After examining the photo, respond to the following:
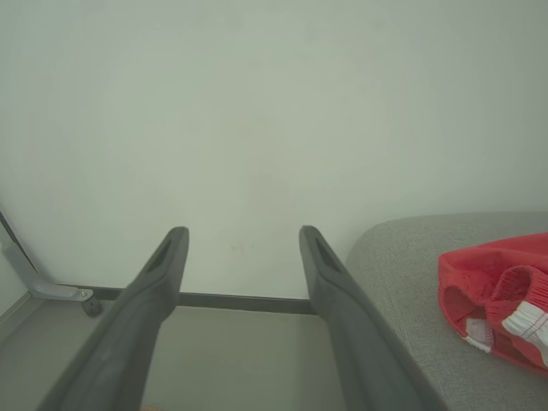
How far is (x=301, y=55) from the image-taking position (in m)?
0.455

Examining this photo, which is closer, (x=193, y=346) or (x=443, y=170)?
(x=443, y=170)

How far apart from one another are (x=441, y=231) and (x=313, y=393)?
1.327ft

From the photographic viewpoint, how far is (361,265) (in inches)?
16.93

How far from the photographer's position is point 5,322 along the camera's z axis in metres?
0.693

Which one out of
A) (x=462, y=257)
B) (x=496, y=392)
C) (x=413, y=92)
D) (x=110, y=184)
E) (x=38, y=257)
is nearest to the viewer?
(x=496, y=392)

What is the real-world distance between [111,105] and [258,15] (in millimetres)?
323

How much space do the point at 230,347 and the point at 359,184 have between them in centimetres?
48.2

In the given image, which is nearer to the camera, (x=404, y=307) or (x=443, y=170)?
(x=404, y=307)

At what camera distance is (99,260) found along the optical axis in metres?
0.746

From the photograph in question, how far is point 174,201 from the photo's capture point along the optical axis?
620mm

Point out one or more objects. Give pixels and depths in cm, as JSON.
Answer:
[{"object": "grey seat", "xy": [402, 268], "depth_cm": 37.1}]

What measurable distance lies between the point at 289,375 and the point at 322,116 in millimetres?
532

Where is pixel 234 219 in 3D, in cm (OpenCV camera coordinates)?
(-8.7, 3.0, 61.9)

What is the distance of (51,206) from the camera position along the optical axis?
0.682 m

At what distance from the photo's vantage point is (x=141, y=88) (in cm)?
51.3

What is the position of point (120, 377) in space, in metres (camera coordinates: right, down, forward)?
(-0.034, 0.037, 0.056)

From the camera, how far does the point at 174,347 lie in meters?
0.666
